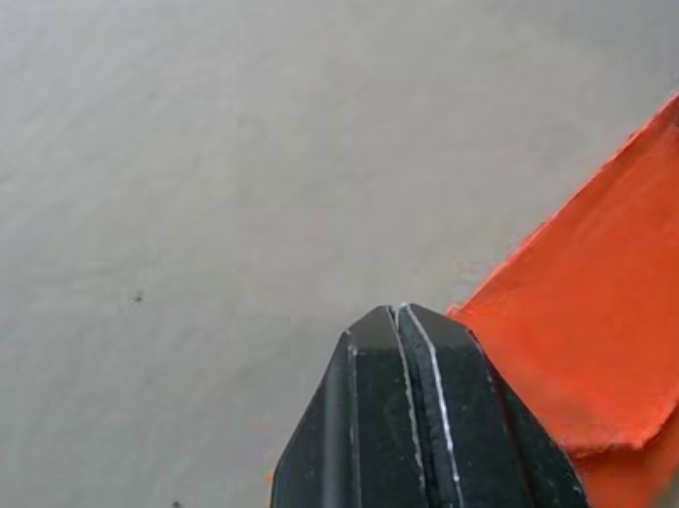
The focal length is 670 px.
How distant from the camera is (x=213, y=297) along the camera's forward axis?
0.355 feet

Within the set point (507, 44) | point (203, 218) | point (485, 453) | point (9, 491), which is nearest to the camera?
point (485, 453)

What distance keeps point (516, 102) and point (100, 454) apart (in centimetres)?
9.7

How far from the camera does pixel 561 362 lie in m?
0.104

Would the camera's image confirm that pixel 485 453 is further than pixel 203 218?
No

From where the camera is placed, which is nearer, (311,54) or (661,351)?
(661,351)

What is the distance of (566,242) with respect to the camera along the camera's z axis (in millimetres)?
116

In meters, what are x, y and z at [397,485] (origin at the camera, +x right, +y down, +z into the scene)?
(0.005, 0.021, 0.059)

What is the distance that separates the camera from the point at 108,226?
113 millimetres

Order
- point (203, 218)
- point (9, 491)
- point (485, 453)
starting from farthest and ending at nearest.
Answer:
point (203, 218)
point (9, 491)
point (485, 453)

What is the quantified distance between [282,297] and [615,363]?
0.179 ft

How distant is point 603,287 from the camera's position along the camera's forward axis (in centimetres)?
11.2

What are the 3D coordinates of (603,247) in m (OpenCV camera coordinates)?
(0.046, -0.001, 0.116)

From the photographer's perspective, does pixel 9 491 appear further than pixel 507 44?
No

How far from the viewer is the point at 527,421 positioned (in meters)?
0.069

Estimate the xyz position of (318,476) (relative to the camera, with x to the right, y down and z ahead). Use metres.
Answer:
(-0.002, 0.021, 0.062)

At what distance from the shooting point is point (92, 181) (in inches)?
4.63

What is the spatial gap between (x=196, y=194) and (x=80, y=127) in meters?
0.027

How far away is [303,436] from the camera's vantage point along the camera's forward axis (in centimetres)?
7.3

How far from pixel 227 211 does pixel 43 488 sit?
0.052 metres

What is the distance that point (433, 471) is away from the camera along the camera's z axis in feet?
0.201

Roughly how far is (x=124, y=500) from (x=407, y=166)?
0.073 meters

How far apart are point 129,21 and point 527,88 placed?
80mm
